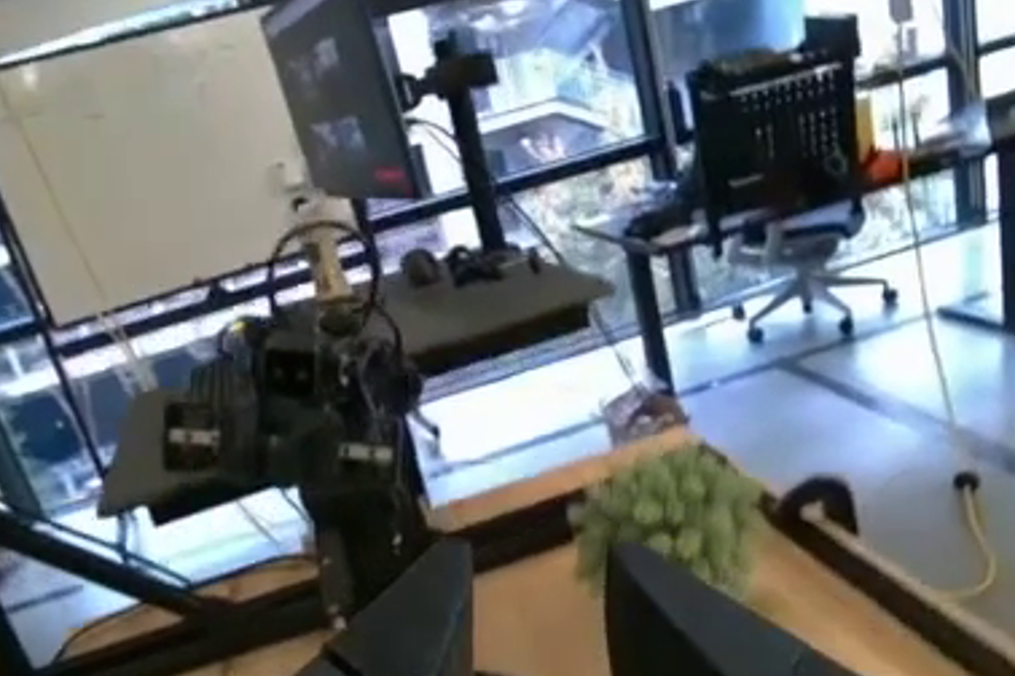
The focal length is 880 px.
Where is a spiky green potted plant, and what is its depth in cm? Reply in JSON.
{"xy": [678, 502], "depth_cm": 66.5}
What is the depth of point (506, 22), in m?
3.460
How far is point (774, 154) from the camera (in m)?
2.346
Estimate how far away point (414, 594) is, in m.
0.087
